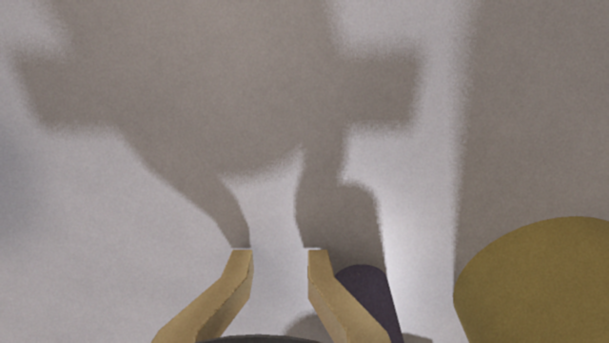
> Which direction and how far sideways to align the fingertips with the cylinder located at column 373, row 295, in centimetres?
right: 4.1
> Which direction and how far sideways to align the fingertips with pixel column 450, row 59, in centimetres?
right: 6.0
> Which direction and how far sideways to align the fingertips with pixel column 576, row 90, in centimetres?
right: 10.7
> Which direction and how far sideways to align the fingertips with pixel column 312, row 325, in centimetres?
right: 1.5
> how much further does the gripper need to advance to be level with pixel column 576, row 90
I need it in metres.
0.007
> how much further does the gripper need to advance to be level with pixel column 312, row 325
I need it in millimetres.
8
